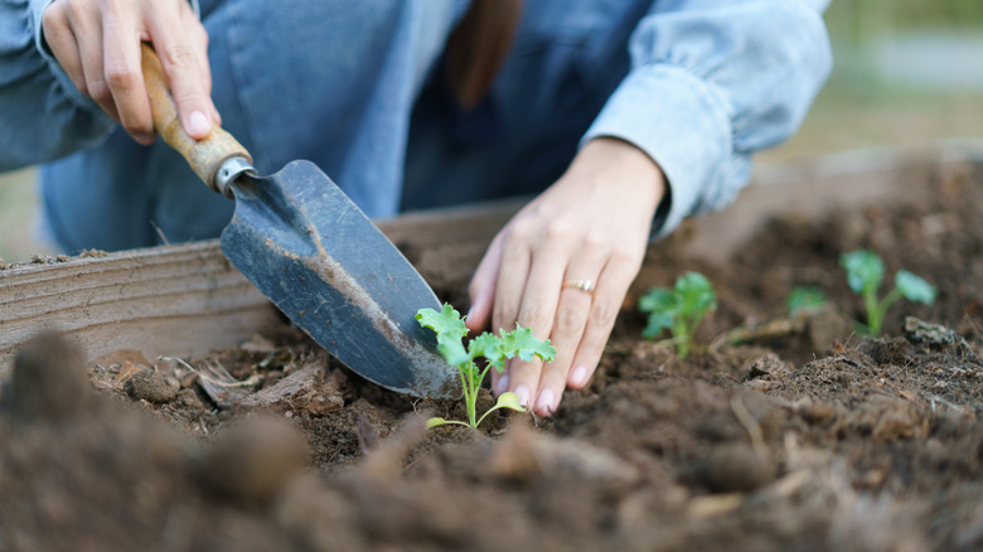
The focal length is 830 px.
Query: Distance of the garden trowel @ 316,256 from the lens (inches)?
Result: 18.1 inches
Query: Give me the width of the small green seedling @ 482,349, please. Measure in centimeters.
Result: 7.0 centimeters
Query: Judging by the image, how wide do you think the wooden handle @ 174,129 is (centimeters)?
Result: 3.0 centimeters
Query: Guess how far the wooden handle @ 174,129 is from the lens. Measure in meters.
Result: 0.483 meters
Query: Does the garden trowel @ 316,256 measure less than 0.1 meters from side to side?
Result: yes
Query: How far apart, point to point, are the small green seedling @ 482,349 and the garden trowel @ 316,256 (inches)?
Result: 4.6 inches
